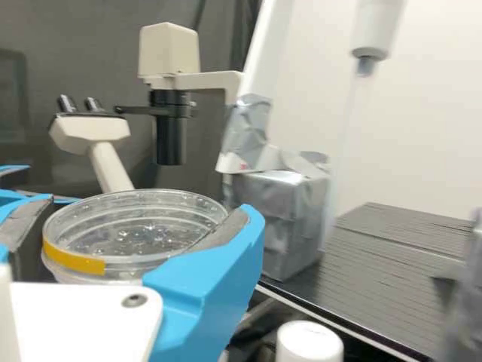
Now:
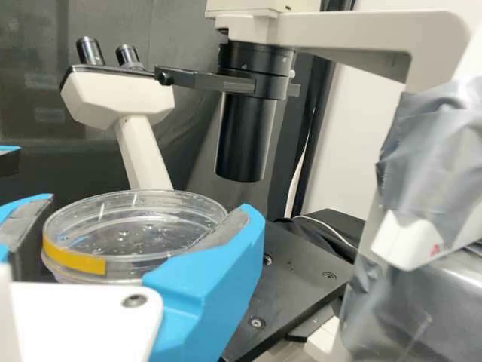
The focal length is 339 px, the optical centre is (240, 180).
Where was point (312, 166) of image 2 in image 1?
hidden
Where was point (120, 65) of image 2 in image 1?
[89, 111]
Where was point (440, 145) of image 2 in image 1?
[231, 121]
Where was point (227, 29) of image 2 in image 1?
[150, 84]
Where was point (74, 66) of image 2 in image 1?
[58, 114]
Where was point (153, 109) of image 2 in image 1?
[114, 137]
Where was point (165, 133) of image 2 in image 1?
[126, 162]
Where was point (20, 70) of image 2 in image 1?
[10, 124]
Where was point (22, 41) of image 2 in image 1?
[11, 103]
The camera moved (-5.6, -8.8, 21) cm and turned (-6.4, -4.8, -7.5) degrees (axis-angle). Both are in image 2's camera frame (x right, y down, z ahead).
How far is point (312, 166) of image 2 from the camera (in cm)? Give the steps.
Same point in image 1: hidden, so can't triangulate
Estimated depth ≈ 97.4 cm
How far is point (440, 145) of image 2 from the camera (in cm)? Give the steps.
Same point in image 1: (231, 121)
Lens distortion: small
With the camera's turn undone = (231, 121) rotated by (6.4, 4.8, 7.5) degrees = (270, 82)
Shift in x = 270 - 440 = -170 px
Pixels from centre = 270 - 240 = 30 px
Depth = (focal length · move right - pixels from centre · move ahead) / shift = (339 · (-5.6) - 30 · 21) / (-170) = (-1898.4 - 630) / (-170) = -2528.4 / (-170) = 14.9 cm
